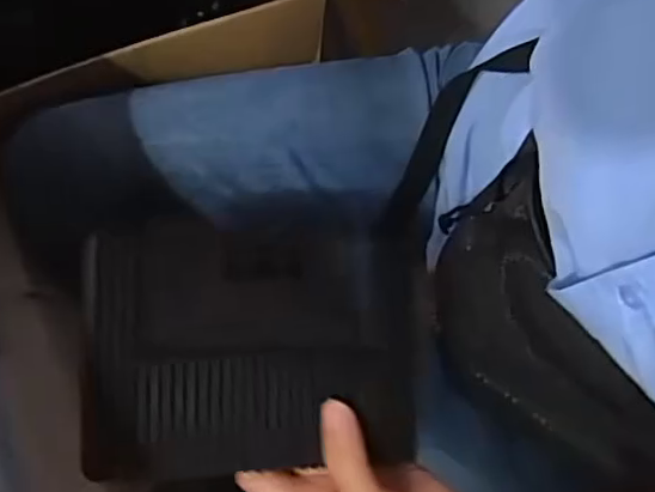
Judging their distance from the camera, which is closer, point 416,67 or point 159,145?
point 159,145

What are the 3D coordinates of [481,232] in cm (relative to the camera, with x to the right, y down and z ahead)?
(9.7, -0.8, 44.8)

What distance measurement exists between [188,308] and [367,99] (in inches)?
10.05

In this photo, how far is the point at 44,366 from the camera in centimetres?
60.5

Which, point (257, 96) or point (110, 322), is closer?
point (110, 322)

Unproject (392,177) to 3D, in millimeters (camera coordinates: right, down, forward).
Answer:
(51, -54, 552)

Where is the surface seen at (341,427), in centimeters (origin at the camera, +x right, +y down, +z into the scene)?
(0.7, 9.8, 37.3)

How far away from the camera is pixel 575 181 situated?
1.056 feet

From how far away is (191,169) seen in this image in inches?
20.15

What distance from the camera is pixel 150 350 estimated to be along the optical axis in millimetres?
359

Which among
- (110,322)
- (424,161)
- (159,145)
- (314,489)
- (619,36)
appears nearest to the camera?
(619,36)

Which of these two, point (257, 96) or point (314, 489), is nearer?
point (314, 489)

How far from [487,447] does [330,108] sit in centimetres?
28.5

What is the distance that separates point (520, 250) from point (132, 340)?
23.8 centimetres

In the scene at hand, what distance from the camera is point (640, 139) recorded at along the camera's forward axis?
10.97 inches

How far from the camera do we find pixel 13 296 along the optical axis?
0.582 meters

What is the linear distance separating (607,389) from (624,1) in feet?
0.781

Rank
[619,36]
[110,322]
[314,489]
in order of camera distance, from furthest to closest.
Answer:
[314,489]
[110,322]
[619,36]

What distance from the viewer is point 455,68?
1.870 feet

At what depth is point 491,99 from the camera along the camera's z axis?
0.521 meters

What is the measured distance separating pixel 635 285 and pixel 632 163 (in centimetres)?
4.9

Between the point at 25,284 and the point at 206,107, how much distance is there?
23.2 centimetres

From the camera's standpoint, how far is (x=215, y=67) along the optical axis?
55.6 cm
